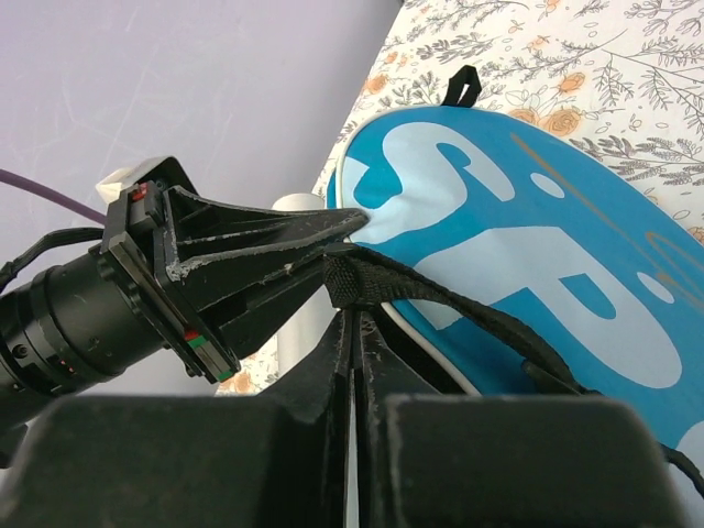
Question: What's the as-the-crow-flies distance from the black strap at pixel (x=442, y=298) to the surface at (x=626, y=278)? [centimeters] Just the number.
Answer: 10.6

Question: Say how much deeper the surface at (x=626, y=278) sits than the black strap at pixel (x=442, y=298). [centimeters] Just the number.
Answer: 5.2

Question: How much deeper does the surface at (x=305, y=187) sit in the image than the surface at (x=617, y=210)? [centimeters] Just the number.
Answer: 37.8

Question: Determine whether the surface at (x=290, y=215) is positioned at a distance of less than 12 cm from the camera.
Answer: no

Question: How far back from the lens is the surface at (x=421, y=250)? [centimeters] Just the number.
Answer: 16.9

